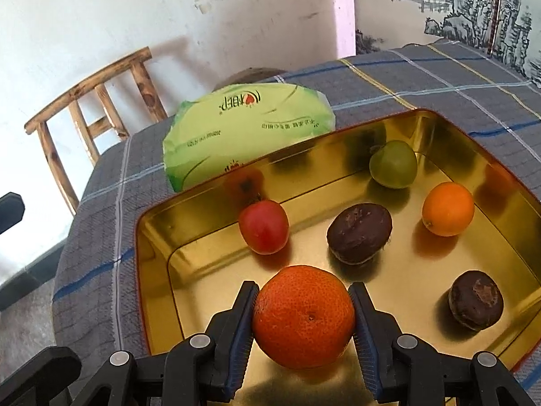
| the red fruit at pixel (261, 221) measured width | 3.0 centimetres |
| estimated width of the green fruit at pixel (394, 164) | 3.5 centimetres |
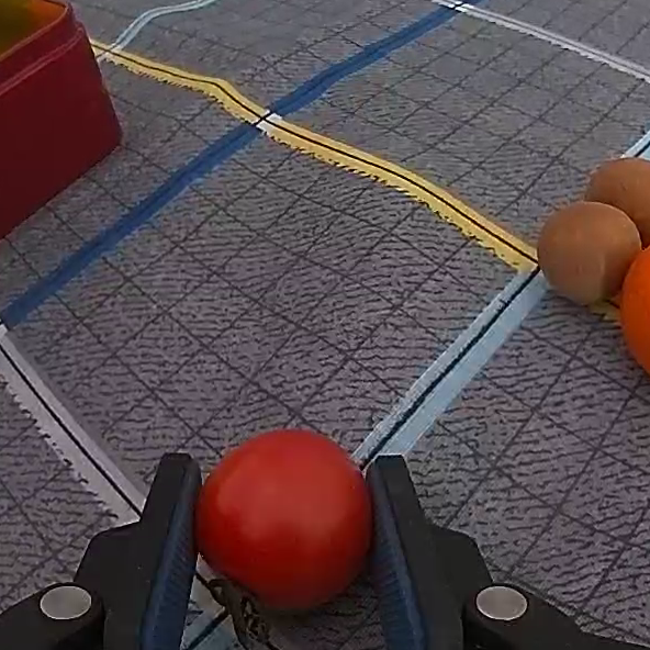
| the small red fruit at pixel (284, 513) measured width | 2.9 centimetres |
